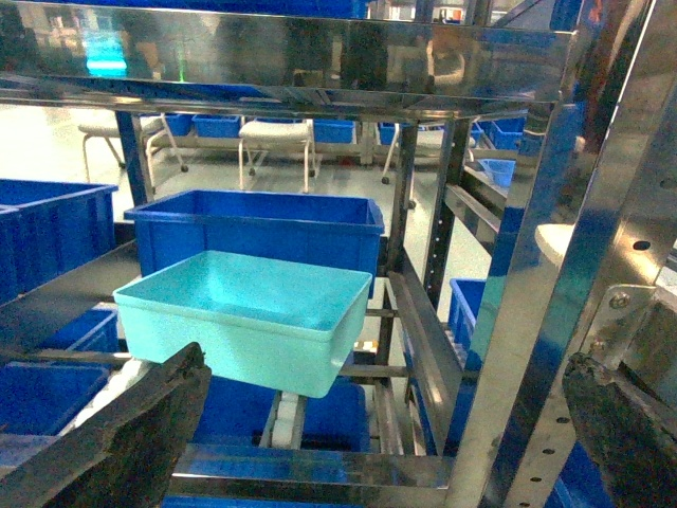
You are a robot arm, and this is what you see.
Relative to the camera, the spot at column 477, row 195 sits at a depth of 94 cm.
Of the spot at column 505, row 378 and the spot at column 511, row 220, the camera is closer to the spot at column 511, row 220.
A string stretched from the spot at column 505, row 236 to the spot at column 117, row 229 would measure 112 cm.
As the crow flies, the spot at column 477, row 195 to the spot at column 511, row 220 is 66 cm.
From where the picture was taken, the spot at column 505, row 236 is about 32 cm away.
